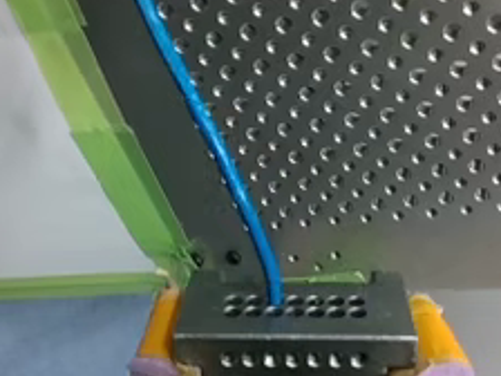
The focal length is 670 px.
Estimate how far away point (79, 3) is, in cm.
36.0
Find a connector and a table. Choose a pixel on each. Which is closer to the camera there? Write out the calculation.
Connector: pixel (296, 325), depth ≈ 11.1 cm
Table: pixel (484, 97), depth ≈ 34.0 cm
Depths: 11.1 < 34.0
Answer: connector
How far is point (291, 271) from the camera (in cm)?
46.5
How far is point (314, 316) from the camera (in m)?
0.114
